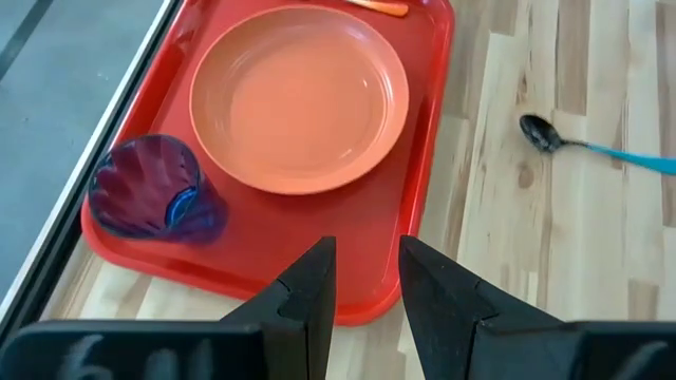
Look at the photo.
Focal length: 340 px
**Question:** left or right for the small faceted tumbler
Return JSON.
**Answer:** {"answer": "left"}

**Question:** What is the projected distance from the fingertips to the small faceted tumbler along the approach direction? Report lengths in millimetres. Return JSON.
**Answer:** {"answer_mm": 233}

